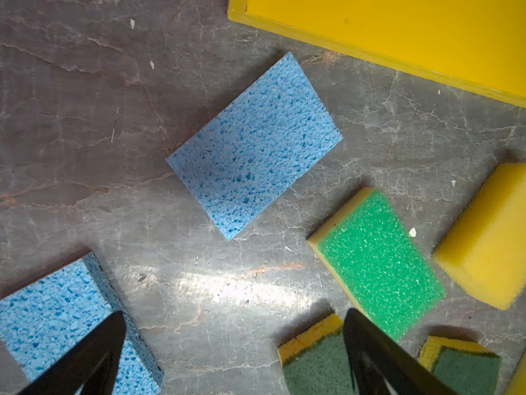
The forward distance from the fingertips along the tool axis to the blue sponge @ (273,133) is 11 centimetres.
